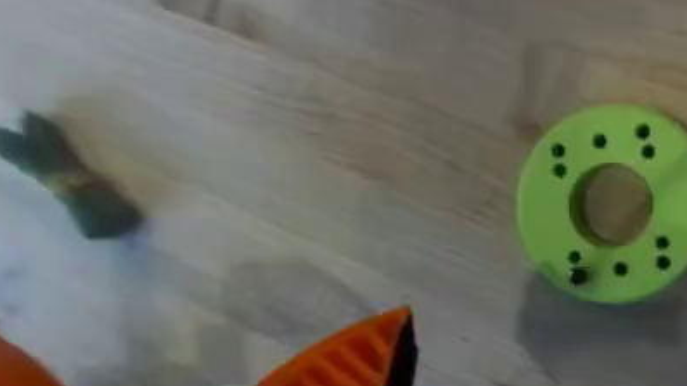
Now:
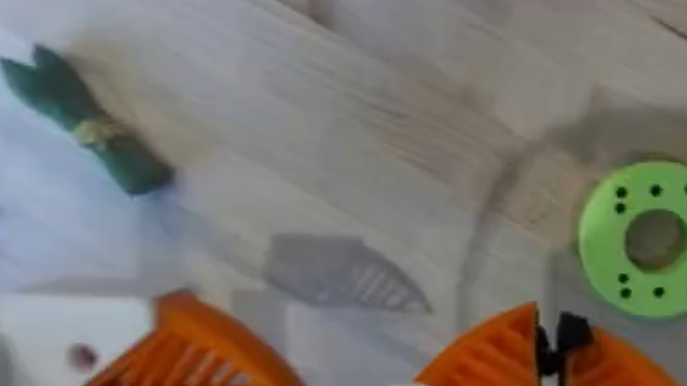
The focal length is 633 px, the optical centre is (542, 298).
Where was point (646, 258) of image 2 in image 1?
[608, 231]
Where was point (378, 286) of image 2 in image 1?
[327, 307]
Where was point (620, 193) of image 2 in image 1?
[557, 151]
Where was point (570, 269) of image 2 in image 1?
[519, 258]
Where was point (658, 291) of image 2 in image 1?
[619, 268]
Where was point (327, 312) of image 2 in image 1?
[286, 341]
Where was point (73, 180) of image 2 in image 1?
[66, 235]
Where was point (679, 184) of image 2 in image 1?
[628, 128]
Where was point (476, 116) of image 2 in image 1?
[404, 103]
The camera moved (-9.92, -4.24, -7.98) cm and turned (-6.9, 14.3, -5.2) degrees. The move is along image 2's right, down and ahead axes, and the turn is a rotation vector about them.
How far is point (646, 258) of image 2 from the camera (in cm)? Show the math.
Match in image 1: (608, 231)
Lens distortion: small
With the camera's turn undone = (608, 231) rotated by (6.9, -14.3, 5.2) degrees = (458, 151)
Shift in x = 458 - 646 = -188 px
Pixels from centre = 458 - 542 = -84 px
Depth = (focal length × move right - pixels from centre × move ahead) / shift = (633 × (-9.92) - (-84) × (-7.98)) / (-188) = (-6279.36 - 670.32) / (-188) = -6949.68 / (-188) = 37.0 cm
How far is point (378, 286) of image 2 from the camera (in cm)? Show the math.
Match in image 1: (327, 307)
Lens distortion: small
With the camera's turn undone = (327, 307) rotated by (6.9, -14.3, 5.2) degrees = (131, 196)
Shift in x = 131 - 378 = -247 px
Pixels from centre = 131 - 542 = -411 px
Depth = (focal length × move right - pixels from centre × move ahead) / shift = (633 × (-9.92) - (-411) × (-7.98)) / (-247) = (-6279.36 - 3279.78) / (-247) = -9559.14 / (-247) = 38.7 cm
